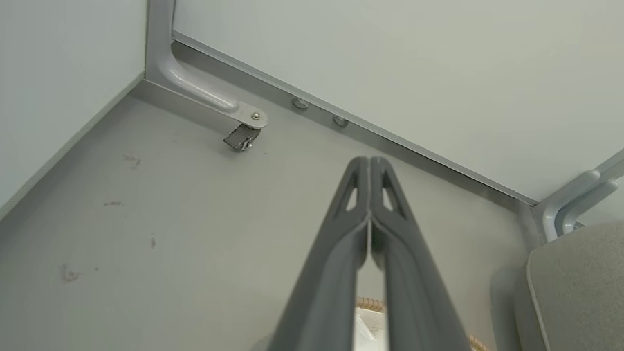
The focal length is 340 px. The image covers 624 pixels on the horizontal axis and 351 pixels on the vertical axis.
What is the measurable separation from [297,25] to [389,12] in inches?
6.51

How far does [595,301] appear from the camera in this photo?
45.3 centimetres

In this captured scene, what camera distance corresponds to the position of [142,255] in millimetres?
504

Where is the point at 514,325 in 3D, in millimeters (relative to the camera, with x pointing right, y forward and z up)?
(412, 651, -308)

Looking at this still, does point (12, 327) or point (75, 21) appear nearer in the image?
point (75, 21)

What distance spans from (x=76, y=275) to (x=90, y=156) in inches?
7.36

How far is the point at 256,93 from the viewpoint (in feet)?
2.525

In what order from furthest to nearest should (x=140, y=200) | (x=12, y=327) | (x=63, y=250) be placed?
(x=140, y=200)
(x=63, y=250)
(x=12, y=327)

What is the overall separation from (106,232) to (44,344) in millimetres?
144

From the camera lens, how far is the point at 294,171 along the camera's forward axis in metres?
0.681

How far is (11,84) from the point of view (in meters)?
0.322

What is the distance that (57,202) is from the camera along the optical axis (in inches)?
19.82

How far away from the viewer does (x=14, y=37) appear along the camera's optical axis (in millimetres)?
297

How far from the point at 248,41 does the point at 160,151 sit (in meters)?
0.255

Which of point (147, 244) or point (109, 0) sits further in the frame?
point (147, 244)

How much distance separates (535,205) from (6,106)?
1.007 meters

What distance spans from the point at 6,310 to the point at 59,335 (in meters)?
0.065

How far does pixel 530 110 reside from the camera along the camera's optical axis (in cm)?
62.0

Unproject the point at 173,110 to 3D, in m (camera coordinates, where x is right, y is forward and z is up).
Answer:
(-0.257, 0.660, 0.123)

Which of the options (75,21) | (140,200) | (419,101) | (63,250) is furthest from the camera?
(419,101)

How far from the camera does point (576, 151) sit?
2.191 ft

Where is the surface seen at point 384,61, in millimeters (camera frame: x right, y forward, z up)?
(137, 612, 217)

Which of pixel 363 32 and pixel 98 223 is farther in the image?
pixel 363 32
